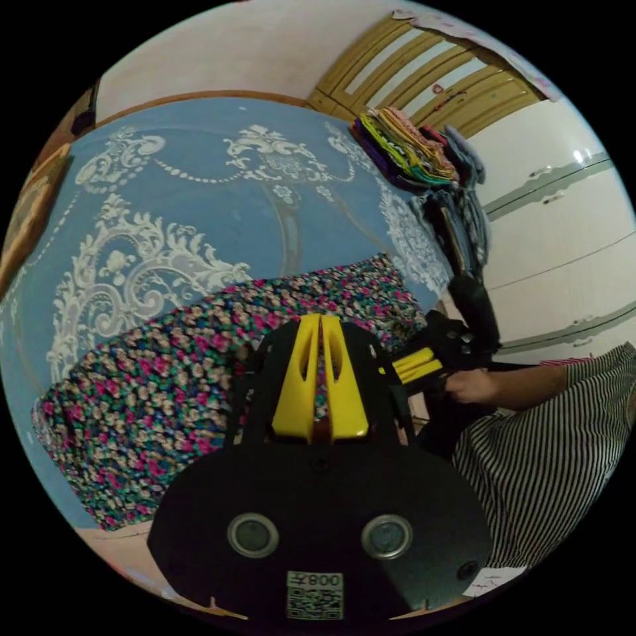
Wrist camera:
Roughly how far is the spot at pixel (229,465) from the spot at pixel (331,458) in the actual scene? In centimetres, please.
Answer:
3.3 centimetres
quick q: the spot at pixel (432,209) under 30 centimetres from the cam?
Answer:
No
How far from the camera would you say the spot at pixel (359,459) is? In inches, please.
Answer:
1.9 inches
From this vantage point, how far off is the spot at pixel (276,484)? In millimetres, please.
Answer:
41 millimetres
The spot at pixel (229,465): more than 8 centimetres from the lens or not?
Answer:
No
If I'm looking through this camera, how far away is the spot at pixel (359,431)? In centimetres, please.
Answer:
6.2 centimetres
